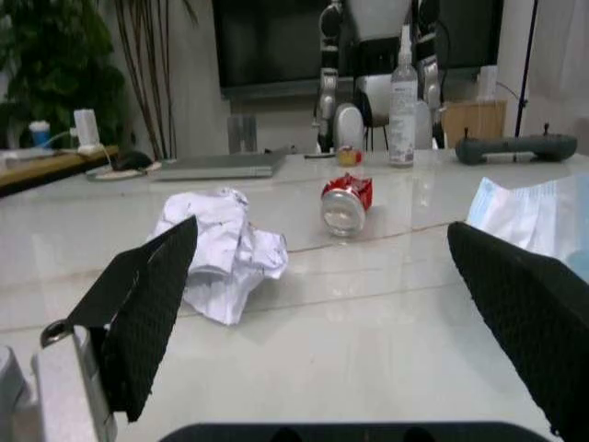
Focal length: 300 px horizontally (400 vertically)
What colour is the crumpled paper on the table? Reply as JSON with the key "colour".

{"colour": "white"}

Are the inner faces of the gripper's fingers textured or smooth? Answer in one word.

Textured

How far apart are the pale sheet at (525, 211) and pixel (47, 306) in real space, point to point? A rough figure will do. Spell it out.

forty-six centimetres

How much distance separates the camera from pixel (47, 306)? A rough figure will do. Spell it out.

thirty centimetres

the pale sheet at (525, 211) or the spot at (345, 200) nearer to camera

the pale sheet

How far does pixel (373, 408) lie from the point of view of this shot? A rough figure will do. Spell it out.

eighteen centimetres

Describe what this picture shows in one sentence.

A robot gripper's two dark fingers reach over a glossy pale table holding crumpled paper, a crushed can, a face mask and a clear spray bottle, with a robot and a large dark screen in the background.

